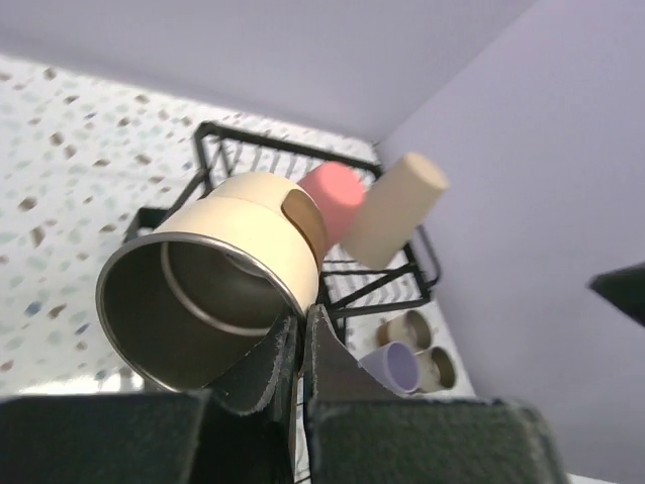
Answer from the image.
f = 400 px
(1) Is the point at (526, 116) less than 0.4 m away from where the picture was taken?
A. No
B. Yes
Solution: A
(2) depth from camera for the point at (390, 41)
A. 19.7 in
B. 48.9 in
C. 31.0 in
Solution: C
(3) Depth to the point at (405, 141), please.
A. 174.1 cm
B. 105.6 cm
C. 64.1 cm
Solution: B
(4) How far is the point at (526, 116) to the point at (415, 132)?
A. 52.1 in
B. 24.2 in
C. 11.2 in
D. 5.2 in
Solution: C
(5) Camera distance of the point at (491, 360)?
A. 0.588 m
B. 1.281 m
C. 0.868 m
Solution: C
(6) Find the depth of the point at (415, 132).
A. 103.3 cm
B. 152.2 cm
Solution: A
